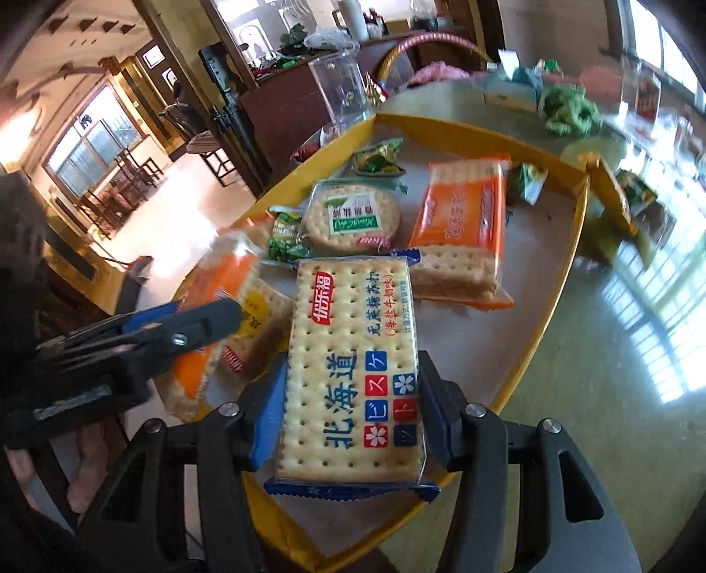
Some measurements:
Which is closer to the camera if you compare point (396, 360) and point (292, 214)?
Point (396, 360) is the nearer one.
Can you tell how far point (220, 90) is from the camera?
Roughly 854 millimetres from the viewpoint.
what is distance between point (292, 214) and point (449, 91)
My estimate is 397 millimetres.
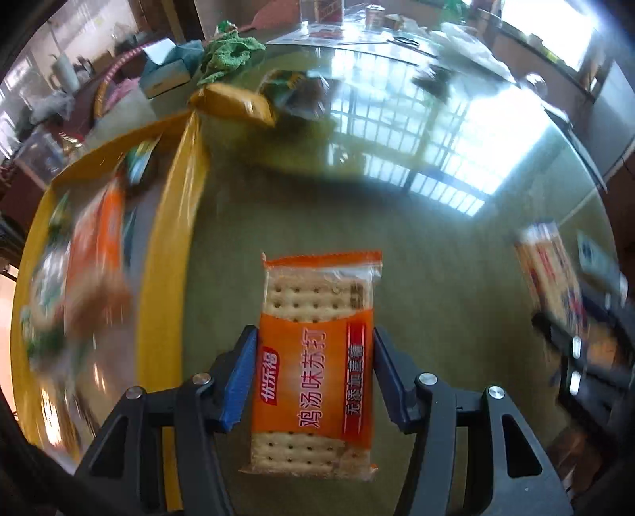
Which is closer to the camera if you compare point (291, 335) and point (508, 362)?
Point (291, 335) is the nearer one.
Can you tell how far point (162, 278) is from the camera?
Roughly 109 millimetres from the viewpoint.
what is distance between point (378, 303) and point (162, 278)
My estimate is 136 millimetres.
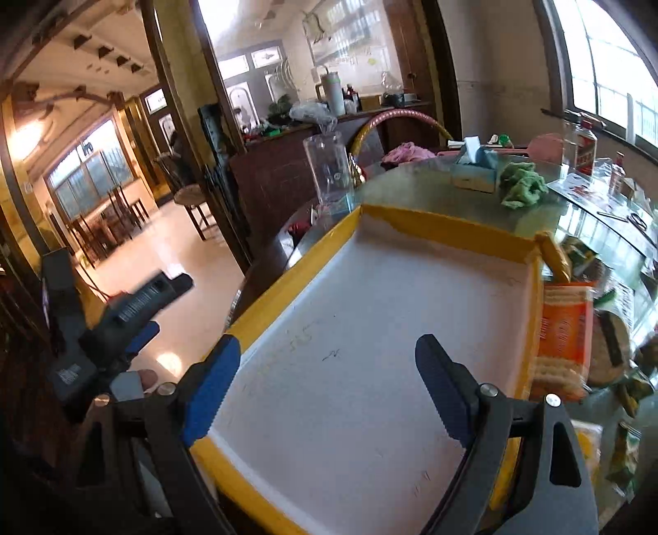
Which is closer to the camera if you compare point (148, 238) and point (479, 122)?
Point (479, 122) is the nearer one.
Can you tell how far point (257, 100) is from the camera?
Roughly 1041 millimetres from the viewpoint.
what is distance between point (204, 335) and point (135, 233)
My estimate is 2745 millimetres.
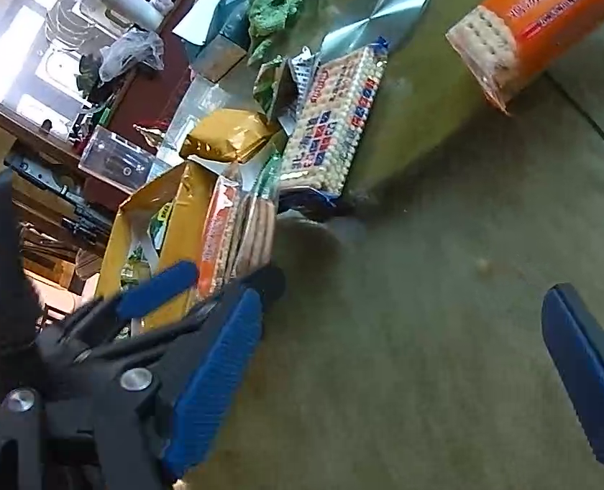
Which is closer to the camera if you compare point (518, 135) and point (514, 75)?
Point (514, 75) is the nearer one.
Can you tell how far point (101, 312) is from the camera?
Roughly 224 millimetres from the viewpoint.
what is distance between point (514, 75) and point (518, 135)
My estimate is 43 millimetres.
